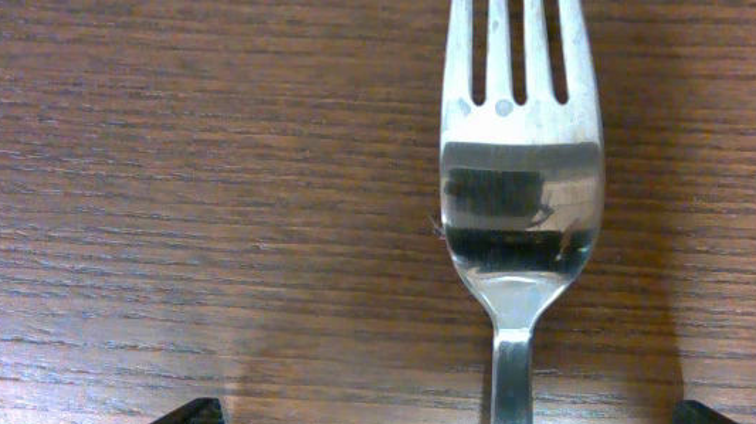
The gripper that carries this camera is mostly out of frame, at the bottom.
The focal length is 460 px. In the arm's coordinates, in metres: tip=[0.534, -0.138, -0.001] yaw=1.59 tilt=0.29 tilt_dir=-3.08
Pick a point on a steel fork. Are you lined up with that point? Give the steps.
Steel fork: pixel (519, 186)
Where the gripper would land: (440, 411)
Error right in the image ≈ 0.014 m
Error up in the image ≈ 0.048 m
Image right, in the arm's axes = (cos(yaw), sin(yaw)) = (cos(1.59), sin(1.59)) = (-0.019, 1.000)
Image up, in the arm's axes = (-sin(yaw), cos(yaw)) = (-1.000, -0.019)
Move = error right × image right + error up × image up = 0.014 × (-0.019, 1.000) + 0.048 × (-1.000, -0.019) = (-0.048, 0.013) m
Goal = tip + move = (0.534, -0.138) + (-0.048, 0.013) = (0.486, -0.125) m
Length of the move = √((-0.048)² + 0.013²) = 0.050 m
Lined up (within 0.02 m)? 0.050 ≥ 0.02, so no
